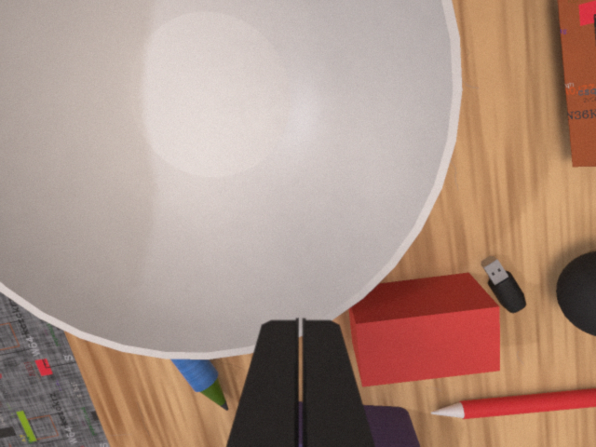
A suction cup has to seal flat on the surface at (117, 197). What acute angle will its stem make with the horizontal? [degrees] Roughly 49 degrees
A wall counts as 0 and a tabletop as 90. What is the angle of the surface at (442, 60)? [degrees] Roughly 9 degrees
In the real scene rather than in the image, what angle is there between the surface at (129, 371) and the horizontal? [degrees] Roughly 0 degrees
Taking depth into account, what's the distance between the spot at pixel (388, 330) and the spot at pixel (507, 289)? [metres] Roughly 0.073 m
